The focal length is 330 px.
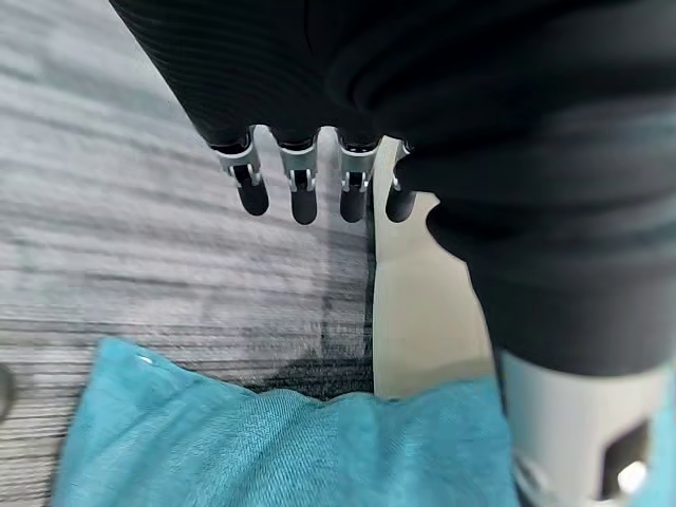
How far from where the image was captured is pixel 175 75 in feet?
0.267

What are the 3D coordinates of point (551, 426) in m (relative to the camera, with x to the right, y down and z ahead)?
(0.040, 0.030, 0.064)

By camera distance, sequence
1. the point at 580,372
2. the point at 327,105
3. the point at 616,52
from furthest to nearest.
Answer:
the point at 327,105, the point at 580,372, the point at 616,52

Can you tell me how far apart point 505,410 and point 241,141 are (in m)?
0.125

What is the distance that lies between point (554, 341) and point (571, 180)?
0.028m

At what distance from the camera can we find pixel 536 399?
0.064 m

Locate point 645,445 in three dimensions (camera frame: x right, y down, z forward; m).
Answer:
(0.051, 0.030, 0.056)

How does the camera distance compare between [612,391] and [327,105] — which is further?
[327,105]

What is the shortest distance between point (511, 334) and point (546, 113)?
1.50 inches

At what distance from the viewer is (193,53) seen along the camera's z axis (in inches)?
2.78

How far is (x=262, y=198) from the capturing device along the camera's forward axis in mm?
177

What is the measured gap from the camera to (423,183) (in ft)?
0.221

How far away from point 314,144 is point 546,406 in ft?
0.434

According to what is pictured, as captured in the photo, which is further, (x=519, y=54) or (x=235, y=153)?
(x=235, y=153)

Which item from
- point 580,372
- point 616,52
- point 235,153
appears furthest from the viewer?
point 235,153

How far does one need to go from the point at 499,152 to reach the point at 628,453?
56 millimetres

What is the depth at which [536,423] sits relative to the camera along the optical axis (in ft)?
0.218

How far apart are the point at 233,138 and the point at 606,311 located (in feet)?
0.403

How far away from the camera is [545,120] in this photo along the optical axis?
0.143 ft

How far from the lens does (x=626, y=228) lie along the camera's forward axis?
4.6 centimetres

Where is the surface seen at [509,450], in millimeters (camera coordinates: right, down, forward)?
(87, 94, 176)

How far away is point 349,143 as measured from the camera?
14.7cm

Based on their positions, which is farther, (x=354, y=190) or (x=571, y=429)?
(x=354, y=190)
